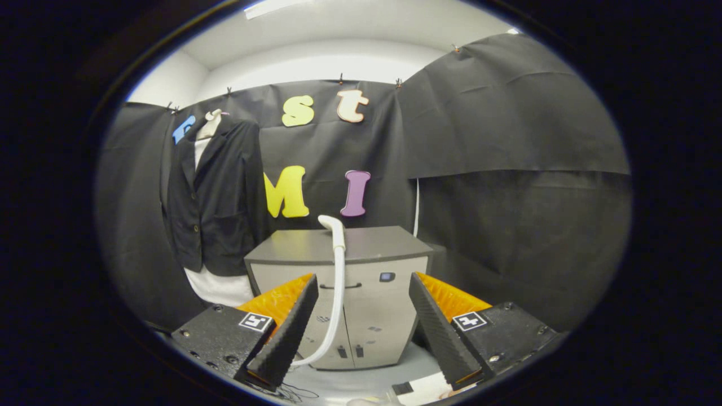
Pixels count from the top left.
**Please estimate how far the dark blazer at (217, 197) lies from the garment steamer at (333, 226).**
0.417 m

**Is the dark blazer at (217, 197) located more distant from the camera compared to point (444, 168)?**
no

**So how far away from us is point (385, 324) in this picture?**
0.506 m

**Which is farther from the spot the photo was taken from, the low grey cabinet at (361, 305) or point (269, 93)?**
point (269, 93)

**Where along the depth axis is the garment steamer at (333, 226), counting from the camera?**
0.572 m

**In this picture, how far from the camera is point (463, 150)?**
0.583 m

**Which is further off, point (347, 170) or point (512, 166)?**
point (347, 170)

